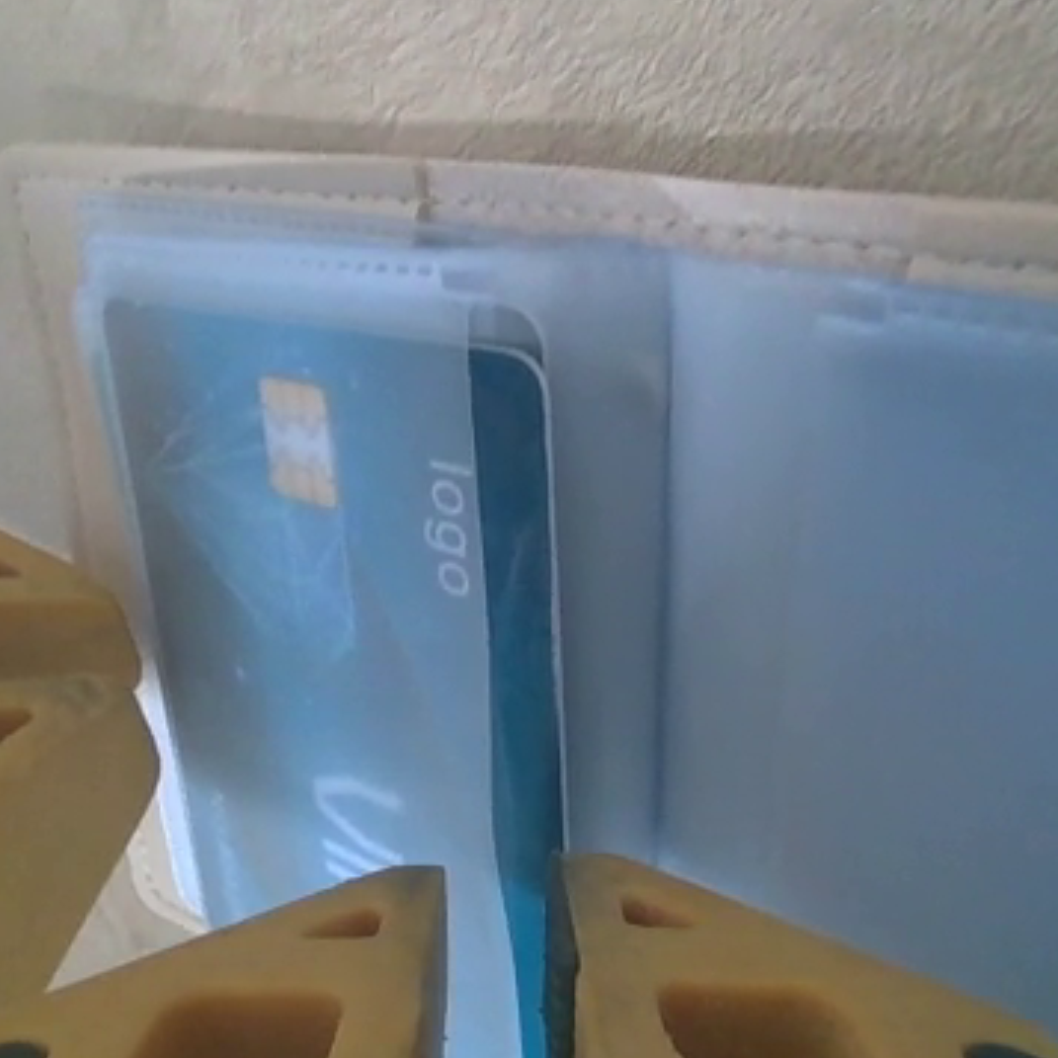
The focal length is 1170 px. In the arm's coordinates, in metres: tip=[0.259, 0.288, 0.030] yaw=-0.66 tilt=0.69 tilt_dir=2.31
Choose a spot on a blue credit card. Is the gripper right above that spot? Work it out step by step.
Blue credit card: at (336, 484)
Spot straight below the gripper: (558, 868)
Error right in the image ≈ -0.023 m
Error up in the image ≈ 0.031 m
Image right, in the arm's axes = (cos(yaw), sin(yaw)) = (cos(-0.66), sin(-0.66)) = (0.790, -0.613)
Image up, in the arm's axes = (-sin(yaw), cos(yaw)) = (0.613, 0.790)
Move = error right · image right + error up · image up = -0.023 · (0.790, -0.613) + 0.031 · (0.613, 0.790) = (0.001, 0.039) m
Goal = tip + move = (0.259, 0.288) + (0.001, 0.039) = (0.260, 0.327) m
Length of the move = √(0.001² + 0.039²) = 0.039 m
Lined up (within 0.02 m)? 0.039 ≥ 0.02, so no
